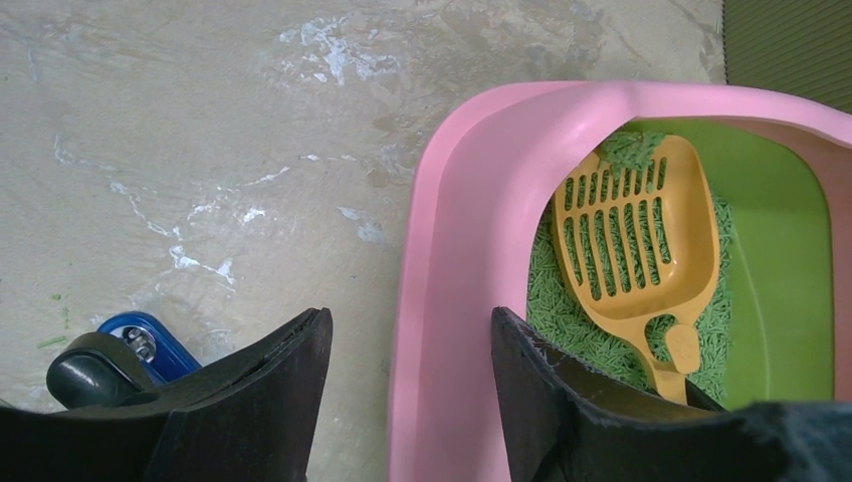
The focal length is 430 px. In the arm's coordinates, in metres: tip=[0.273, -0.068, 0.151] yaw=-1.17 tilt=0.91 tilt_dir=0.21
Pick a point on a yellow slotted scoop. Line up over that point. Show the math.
Yellow slotted scoop: at (611, 203)
Where the gripper would land: (369, 295)
Error right in the image ≈ 0.142 m
Error up in the image ≈ 0.057 m
Image right, in the arm's axes = (cos(yaw), sin(yaw)) = (cos(-1.17), sin(-1.17)) = (0.390, -0.921)
Image up, in the arm's axes = (-sin(yaw), cos(yaw)) = (0.921, 0.390)
Move = error right · image right + error up · image up = 0.142 · (0.390, -0.921) + 0.057 · (0.921, 0.390) = (0.108, -0.109) m
New position = tip + move = (0.273, -0.068) + (0.108, -0.109) = (0.381, -0.177) m
Distance to move = √(0.108² + (-0.109)²) = 0.153 m
Lined up already (within 0.02 m)? 0.153 ≥ 0.02, so no
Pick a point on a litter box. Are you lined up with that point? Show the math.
Litter box: at (771, 140)
Where the gripper would land: (369, 295)
Error right in the image ≈ 0.221 m
Error up in the image ≈ 0.092 m
Image right, in the arm's axes = (cos(yaw), sin(yaw)) = (cos(-1.17), sin(-1.17)) = (0.390, -0.921)
Image up, in the arm's axes = (-sin(yaw), cos(yaw)) = (0.921, 0.390)
Move = error right · image right + error up · image up = 0.221 · (0.390, -0.921) + 0.092 · (0.921, 0.390) = (0.171, -0.168) m
New position = tip + move = (0.273, -0.068) + (0.171, -0.168) = (0.444, -0.236) m
Distance to move = √(0.171² + (-0.168)²) = 0.240 m
Lined up (within 0.02 m)? 0.240 ≥ 0.02, so no
